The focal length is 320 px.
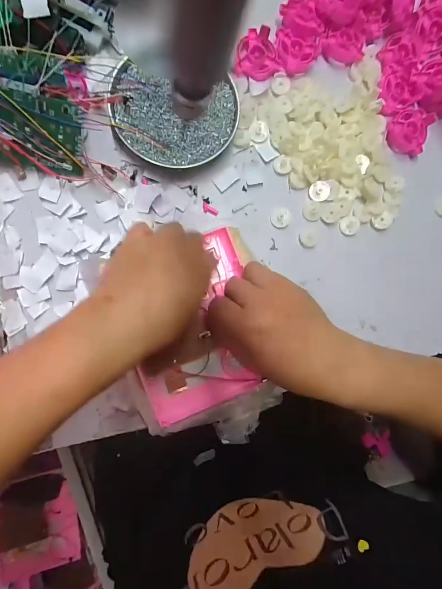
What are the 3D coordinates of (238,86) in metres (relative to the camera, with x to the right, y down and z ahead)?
(0.020, -0.238, 0.360)

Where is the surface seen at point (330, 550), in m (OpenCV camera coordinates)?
(0.074, 0.173, 0.214)

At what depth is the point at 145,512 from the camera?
37.7cm

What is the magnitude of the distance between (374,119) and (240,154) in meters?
0.167

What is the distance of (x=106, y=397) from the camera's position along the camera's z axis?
0.338 m

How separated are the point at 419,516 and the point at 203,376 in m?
0.209

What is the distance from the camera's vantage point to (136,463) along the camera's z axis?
1.296ft

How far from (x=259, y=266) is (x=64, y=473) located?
1.836 feet

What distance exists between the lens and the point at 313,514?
0.233 metres

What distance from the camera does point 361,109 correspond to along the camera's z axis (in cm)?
37.8

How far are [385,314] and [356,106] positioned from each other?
9.97 inches

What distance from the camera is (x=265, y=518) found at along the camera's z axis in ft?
0.805

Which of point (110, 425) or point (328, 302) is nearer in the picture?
point (110, 425)

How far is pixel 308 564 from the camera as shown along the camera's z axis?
0.665ft

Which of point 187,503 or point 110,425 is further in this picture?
point 187,503

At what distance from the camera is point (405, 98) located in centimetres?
39.1

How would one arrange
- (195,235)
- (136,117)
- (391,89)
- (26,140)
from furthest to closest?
(391,89) → (136,117) → (26,140) → (195,235)

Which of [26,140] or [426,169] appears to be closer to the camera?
[26,140]

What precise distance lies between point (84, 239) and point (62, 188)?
0.216ft

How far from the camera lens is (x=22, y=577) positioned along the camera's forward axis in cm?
56.7

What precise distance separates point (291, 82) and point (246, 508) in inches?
17.64

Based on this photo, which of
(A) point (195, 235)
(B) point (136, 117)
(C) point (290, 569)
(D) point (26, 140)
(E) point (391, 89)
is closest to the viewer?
(C) point (290, 569)

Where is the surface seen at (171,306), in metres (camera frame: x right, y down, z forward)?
(-0.036, 0.009, 0.231)
